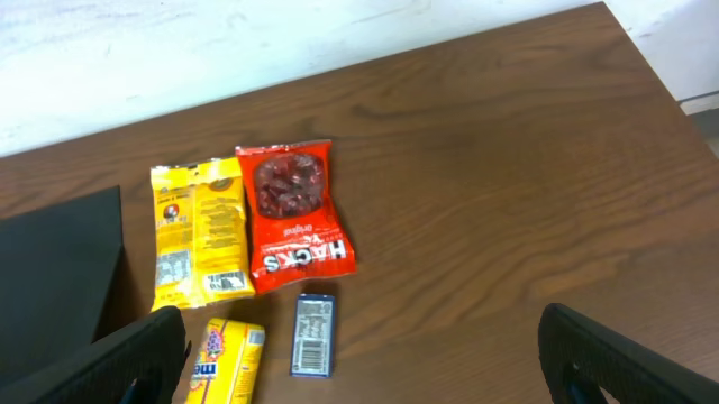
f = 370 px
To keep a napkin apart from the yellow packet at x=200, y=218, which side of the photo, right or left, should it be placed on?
right
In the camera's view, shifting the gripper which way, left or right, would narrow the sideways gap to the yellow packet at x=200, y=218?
left
